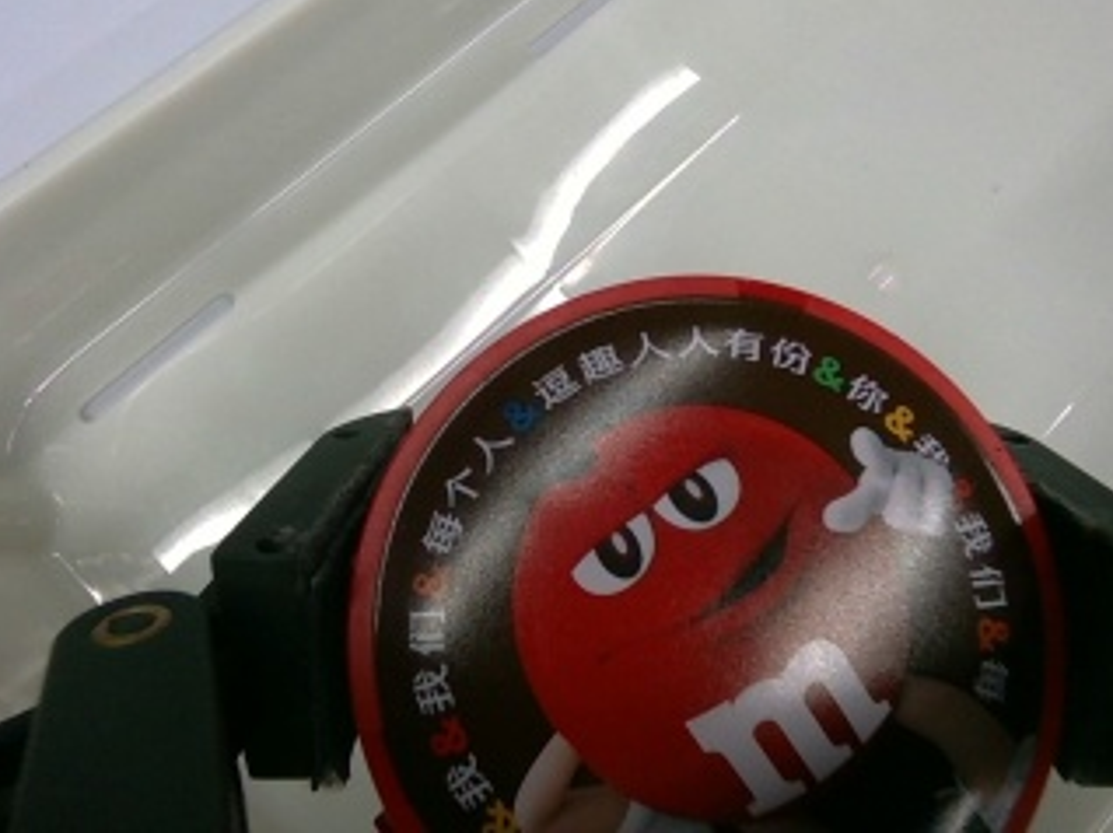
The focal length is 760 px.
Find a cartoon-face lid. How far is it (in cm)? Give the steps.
Position in the image: (708, 610)
Edges: (357, 556), (1043, 551)
Apparent size = √((1043 - 357)² + (556 - 551)²) = 686 px
Physical size ≈ 6.3 cm
Distance = focal length × physical size / apparent size = 760 × 6.3 / 686 = 7.0 cm
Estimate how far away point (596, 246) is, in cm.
15.9
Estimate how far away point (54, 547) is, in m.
0.14
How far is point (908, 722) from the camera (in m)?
0.07
